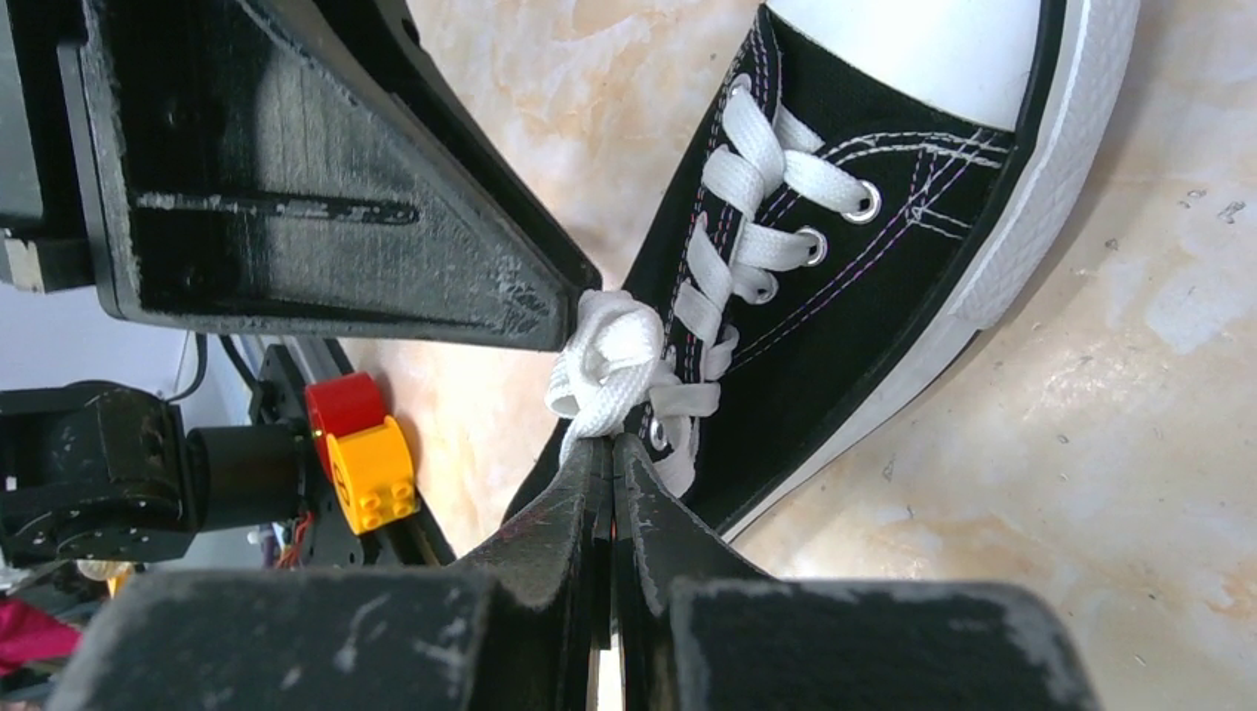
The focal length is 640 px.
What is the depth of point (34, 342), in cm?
56.0
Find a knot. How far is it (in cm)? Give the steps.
Position in the image: (604, 369)
Edges: (577, 439), (632, 298)
Size in the image = √((632 − 577)² + (439 − 298)²) = 151 px
Actual size ≈ 3.2 cm
Depth = focal length × actual size ÷ size in the image = 640 × 3.2 ÷ 151 = 13.6 cm
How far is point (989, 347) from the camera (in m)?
0.153
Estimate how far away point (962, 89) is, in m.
0.126
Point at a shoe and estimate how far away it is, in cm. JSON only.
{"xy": [875, 188], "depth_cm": 13.8}
